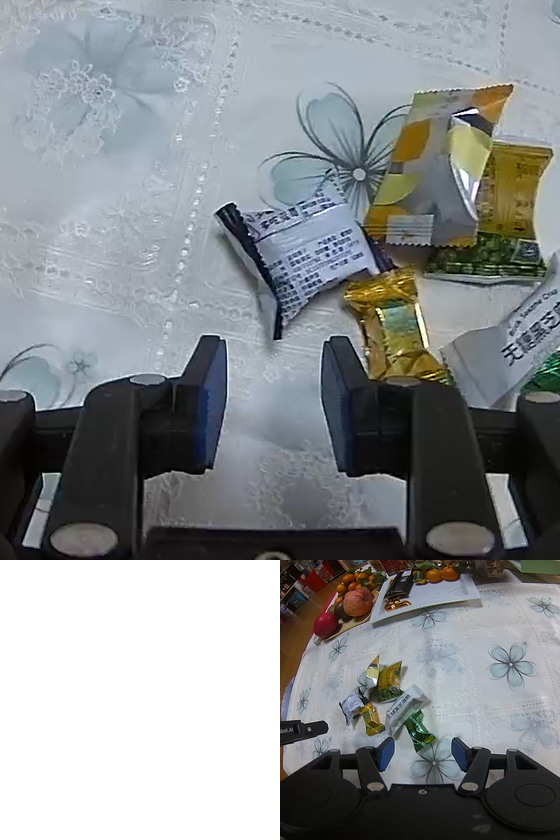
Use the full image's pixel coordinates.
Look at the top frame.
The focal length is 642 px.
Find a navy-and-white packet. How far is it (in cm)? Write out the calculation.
Pixel: (308, 258)
Edges: (255, 270), (357, 221)
Size in the image = sqrt((357 - 255)**2 + (270 - 221)**2) = 113 px
Physical size ~ 4.2 cm
Depth = focal length * physical size / size in the image = 642 * 4.2 / 113 = 23.9 cm
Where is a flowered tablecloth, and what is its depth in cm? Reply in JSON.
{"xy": [63, 90], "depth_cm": 26.0}
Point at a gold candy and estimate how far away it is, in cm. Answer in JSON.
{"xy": [394, 331], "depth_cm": 23.0}
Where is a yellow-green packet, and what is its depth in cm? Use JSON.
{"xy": [509, 214], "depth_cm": 24.1}
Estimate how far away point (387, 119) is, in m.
0.275
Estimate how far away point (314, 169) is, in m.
0.263
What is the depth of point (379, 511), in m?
0.222
